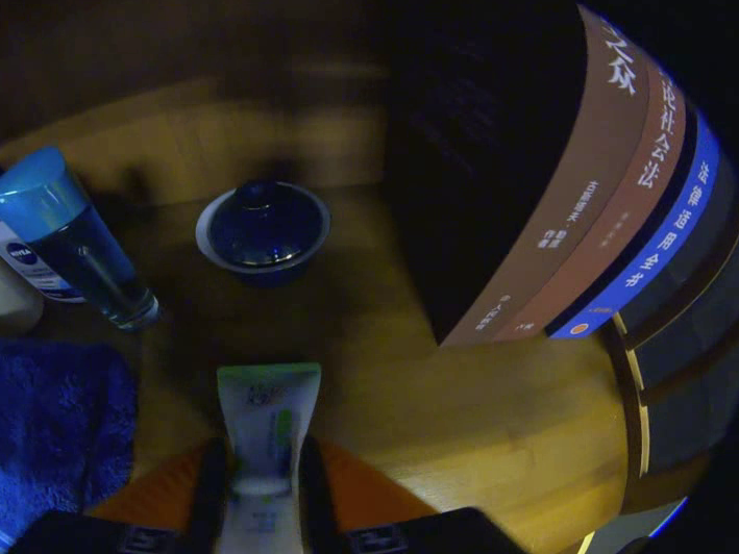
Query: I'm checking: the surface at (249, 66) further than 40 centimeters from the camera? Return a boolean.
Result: false
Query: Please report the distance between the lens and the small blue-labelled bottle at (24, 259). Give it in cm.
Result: 13
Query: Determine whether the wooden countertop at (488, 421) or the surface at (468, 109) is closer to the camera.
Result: surface at (468, 109)
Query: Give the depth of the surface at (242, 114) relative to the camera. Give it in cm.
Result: 21
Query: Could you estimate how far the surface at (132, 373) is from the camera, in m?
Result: 0.16
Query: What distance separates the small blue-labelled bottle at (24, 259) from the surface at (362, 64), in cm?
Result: 28
